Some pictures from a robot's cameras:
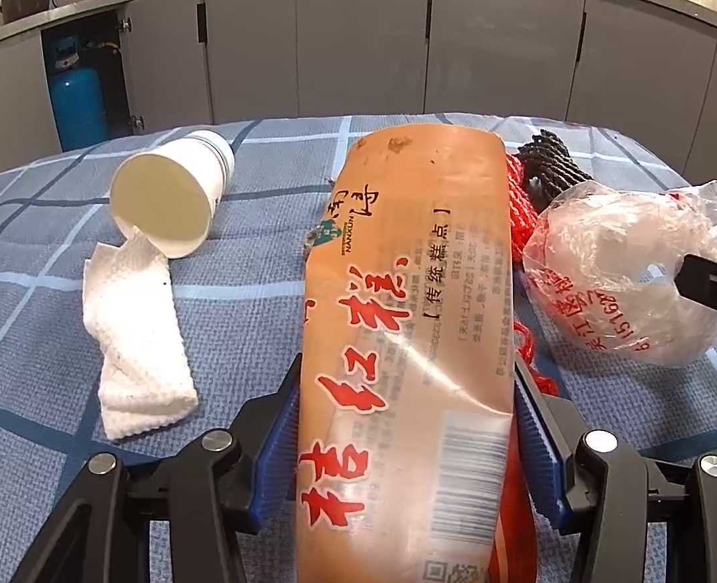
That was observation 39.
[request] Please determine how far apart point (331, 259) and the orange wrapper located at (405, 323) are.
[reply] About 2.7 centimetres.
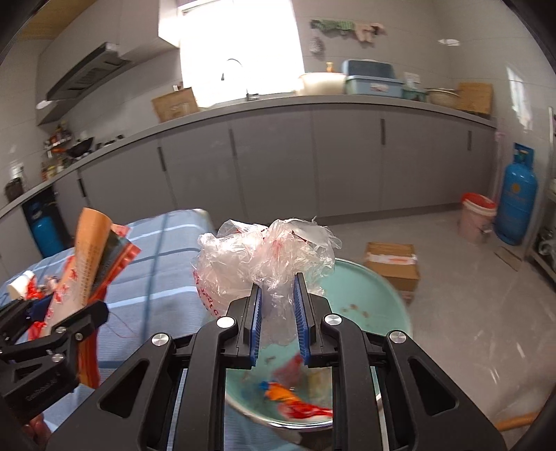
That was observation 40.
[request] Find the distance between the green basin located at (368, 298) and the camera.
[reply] About 25.3 centimetres.
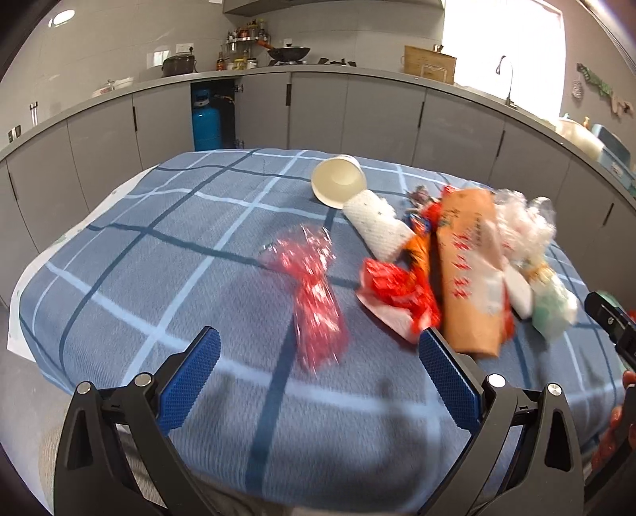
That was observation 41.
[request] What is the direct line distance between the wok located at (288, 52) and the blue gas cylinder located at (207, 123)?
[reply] About 77.4 centimetres.
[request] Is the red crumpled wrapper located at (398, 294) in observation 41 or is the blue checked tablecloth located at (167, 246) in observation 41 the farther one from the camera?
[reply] The blue checked tablecloth.
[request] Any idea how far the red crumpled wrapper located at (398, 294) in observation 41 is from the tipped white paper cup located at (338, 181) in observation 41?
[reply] About 18.4 centimetres.
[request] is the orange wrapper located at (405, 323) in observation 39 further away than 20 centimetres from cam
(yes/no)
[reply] No.
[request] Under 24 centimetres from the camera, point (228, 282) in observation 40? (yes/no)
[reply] Yes.
